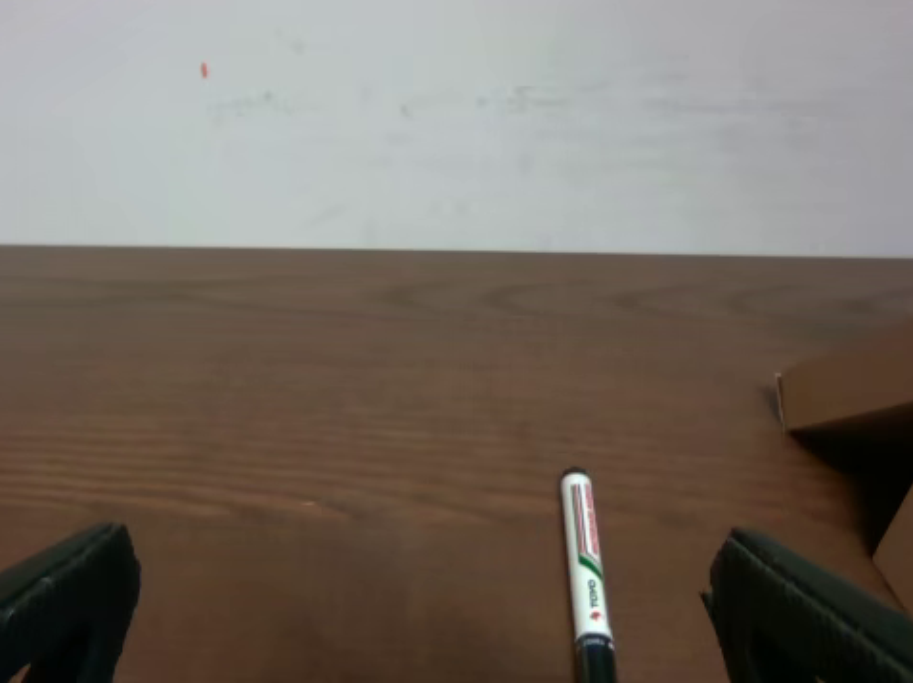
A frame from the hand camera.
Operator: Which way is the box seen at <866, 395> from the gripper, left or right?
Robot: right
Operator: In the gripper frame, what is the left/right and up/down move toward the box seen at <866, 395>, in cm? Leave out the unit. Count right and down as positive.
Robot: 22.2, 8.6
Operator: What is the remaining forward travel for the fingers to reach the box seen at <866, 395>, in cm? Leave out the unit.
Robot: 19.1
